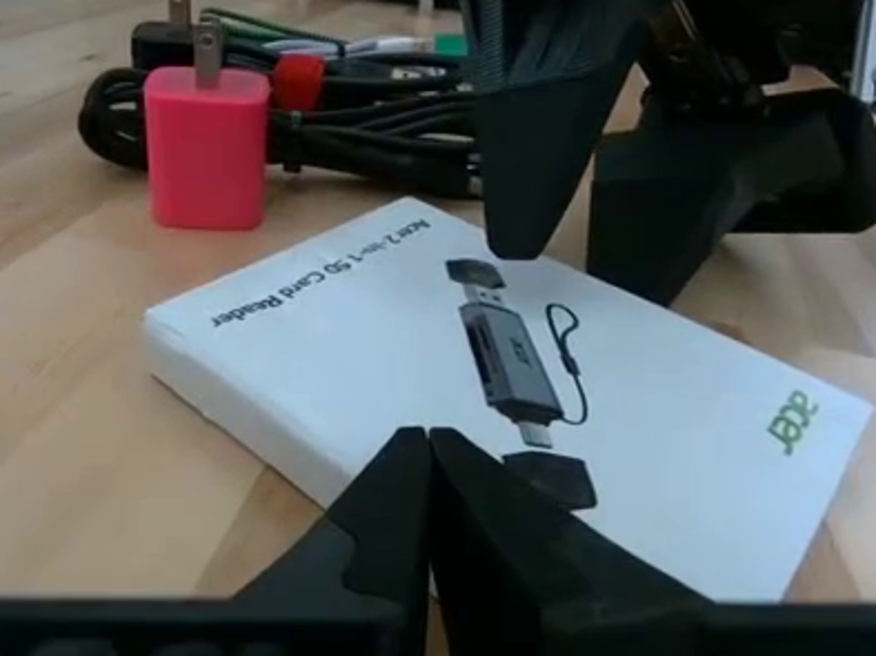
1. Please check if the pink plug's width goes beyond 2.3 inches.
No.
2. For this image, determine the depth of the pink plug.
~8 inches.
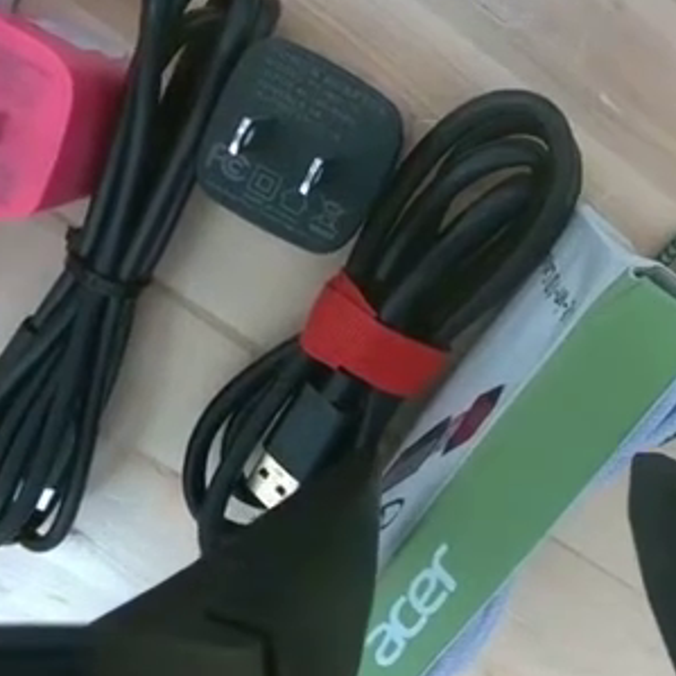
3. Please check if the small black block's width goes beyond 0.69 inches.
Yes.
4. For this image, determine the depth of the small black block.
~5 inches.
